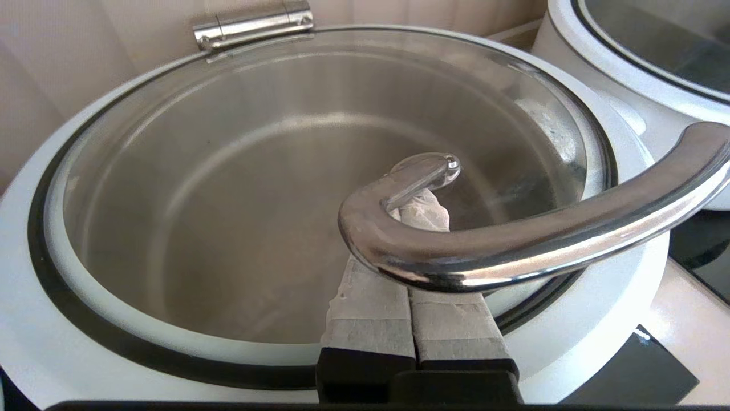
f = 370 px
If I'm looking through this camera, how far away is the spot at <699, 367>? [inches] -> 12.0
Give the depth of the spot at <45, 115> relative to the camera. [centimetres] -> 33.8
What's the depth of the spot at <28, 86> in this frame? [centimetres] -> 31.8
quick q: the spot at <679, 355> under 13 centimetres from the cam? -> no
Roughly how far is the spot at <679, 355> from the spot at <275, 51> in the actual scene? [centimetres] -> 43.9
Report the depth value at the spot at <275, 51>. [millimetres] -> 340
